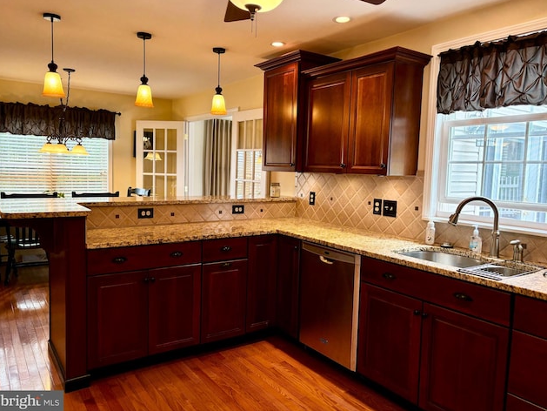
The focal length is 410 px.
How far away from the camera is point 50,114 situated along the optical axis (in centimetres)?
564

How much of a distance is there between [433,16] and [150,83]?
379 centimetres

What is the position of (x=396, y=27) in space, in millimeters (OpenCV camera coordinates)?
(903, -1309, 3021)

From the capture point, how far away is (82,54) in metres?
4.07

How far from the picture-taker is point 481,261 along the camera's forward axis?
246 centimetres

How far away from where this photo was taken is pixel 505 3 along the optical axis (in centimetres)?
249

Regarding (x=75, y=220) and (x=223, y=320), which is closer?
(x=75, y=220)

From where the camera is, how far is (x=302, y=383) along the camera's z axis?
2.70 metres

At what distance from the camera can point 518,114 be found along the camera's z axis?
253 cm

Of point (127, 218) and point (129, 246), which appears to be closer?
point (129, 246)

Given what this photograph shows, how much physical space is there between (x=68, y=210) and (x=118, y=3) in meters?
1.42

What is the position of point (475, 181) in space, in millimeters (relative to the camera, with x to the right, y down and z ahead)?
(1382, -164, 2814)

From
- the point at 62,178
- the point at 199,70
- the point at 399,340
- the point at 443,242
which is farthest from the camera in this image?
the point at 62,178

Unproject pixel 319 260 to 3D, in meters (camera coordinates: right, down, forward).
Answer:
(0.33, 0.39, 2.91)

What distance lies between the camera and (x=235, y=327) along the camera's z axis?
3.16m

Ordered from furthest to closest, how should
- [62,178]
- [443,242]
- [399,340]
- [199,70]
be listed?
1. [62,178]
2. [199,70]
3. [443,242]
4. [399,340]

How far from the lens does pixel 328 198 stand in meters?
3.76

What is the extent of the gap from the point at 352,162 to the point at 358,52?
104 cm

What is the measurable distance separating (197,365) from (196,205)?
1.26 meters

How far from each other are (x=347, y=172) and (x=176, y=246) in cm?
139

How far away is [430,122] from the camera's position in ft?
9.55

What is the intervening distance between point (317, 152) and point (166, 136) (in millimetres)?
3492

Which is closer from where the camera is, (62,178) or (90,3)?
(90,3)
